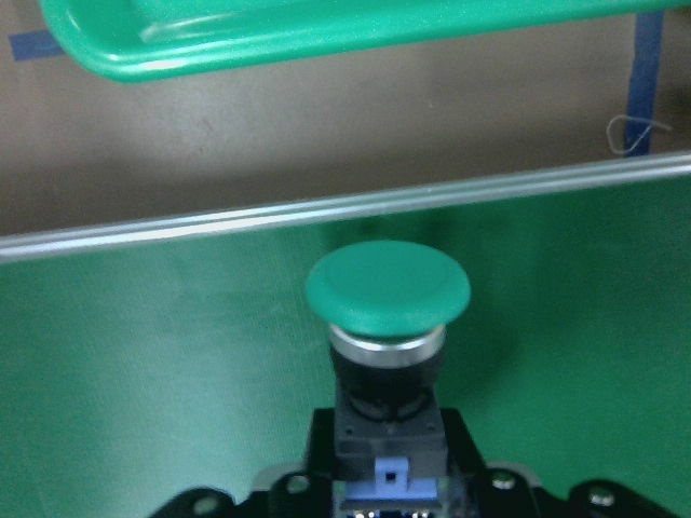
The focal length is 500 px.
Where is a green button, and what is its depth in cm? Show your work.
Pixel: (375, 288)
Endpoints: (307, 289), (470, 289)
Size in pixels = 470 − 307 = 163 px
Physical size ≈ 4.3 cm
Depth = focal length × physical size / size in pixels = 500 × 4.3 / 163 = 13.2 cm
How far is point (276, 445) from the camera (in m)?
0.177
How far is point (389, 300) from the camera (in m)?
0.127
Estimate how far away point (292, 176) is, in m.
0.214
